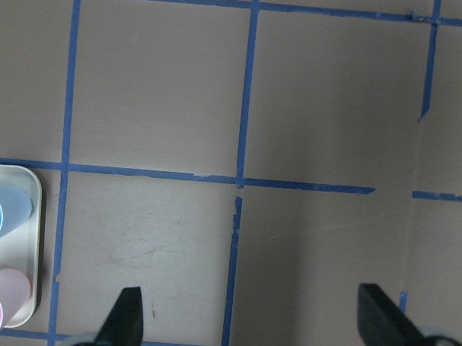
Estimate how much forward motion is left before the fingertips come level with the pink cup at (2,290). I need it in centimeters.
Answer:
Approx. 24.7 centimeters.
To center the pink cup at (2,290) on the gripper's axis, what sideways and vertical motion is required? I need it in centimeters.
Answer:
It's 27.5 centimeters left and 12.1 centimeters down.
